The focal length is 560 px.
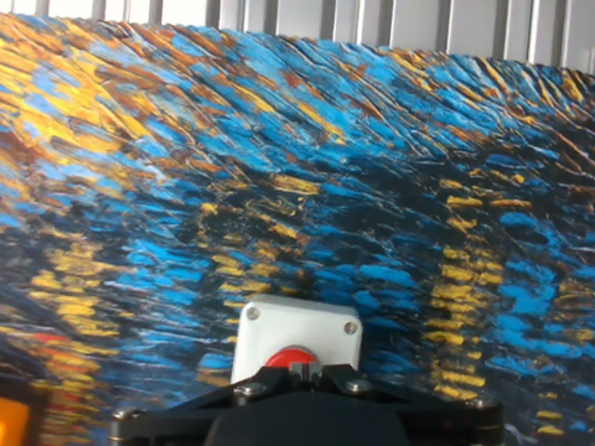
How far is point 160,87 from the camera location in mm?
395

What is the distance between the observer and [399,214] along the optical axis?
1.280ft

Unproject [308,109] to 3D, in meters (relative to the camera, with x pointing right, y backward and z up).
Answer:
(0.007, -0.391, 0.079)

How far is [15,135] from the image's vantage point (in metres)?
0.40

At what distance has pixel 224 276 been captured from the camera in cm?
39.7

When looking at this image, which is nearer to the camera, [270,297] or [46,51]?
[270,297]

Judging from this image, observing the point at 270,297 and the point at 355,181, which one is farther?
the point at 355,181

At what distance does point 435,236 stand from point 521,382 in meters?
0.12

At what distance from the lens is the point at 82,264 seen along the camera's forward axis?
401 millimetres

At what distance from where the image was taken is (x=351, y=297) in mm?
394

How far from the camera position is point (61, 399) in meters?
0.40

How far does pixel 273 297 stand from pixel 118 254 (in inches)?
4.88

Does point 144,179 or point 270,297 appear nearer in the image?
point 270,297

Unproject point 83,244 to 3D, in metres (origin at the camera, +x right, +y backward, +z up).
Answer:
(-0.150, -0.401, -0.015)

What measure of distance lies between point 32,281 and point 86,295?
0.127ft

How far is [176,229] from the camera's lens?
1.305ft

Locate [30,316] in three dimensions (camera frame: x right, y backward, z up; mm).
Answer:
(-188, -404, -66)

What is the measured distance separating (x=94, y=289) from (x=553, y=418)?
0.33 m

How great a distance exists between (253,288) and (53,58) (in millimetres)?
212

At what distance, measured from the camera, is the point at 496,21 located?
38.5cm

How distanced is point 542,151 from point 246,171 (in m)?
0.21
